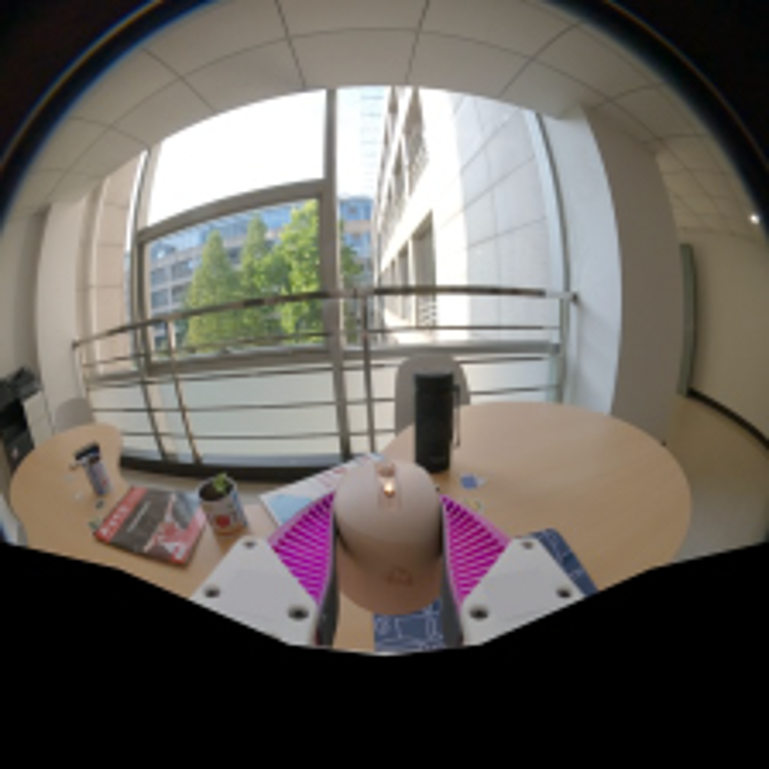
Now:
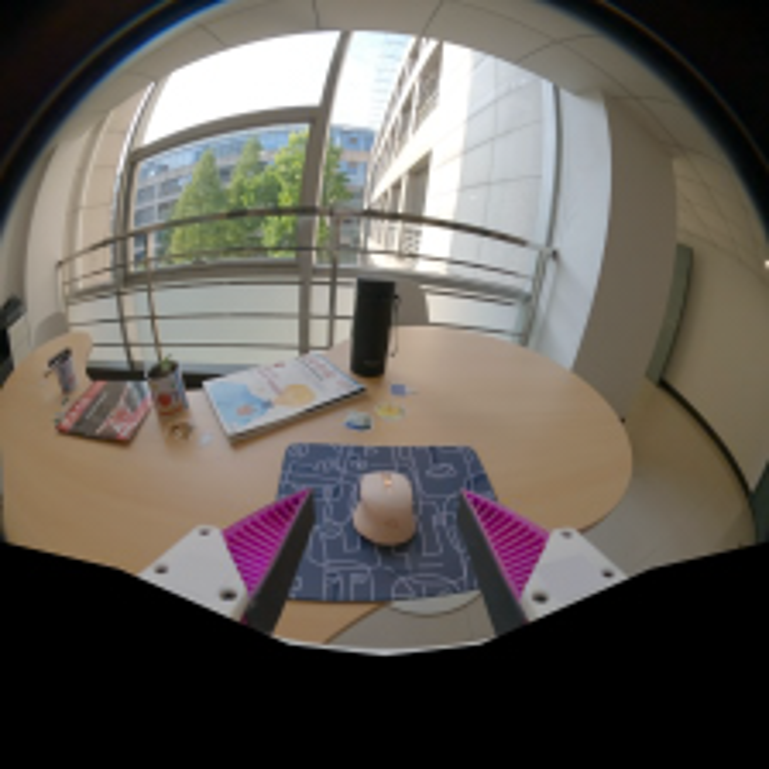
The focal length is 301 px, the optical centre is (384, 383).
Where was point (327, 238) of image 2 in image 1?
[357, 322]
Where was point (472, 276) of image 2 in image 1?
[497, 338]
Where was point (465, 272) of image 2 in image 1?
[489, 335]
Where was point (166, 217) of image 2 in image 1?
[181, 301]
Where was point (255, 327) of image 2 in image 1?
[291, 417]
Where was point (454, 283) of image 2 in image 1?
[481, 347]
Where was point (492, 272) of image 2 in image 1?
[517, 330]
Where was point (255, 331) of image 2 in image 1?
[291, 421]
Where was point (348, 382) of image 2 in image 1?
[417, 483]
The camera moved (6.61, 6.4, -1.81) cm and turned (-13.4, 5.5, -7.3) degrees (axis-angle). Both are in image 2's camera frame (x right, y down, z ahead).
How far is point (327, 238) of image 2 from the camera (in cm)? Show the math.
Match in image 1: (357, 322)
Lens distortion: too large to triangulate
Depth ≈ 157.0 cm
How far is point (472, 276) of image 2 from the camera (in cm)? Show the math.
Match in image 1: (497, 338)
Lens distortion: too large to triangulate
Depth ≈ 185.9 cm
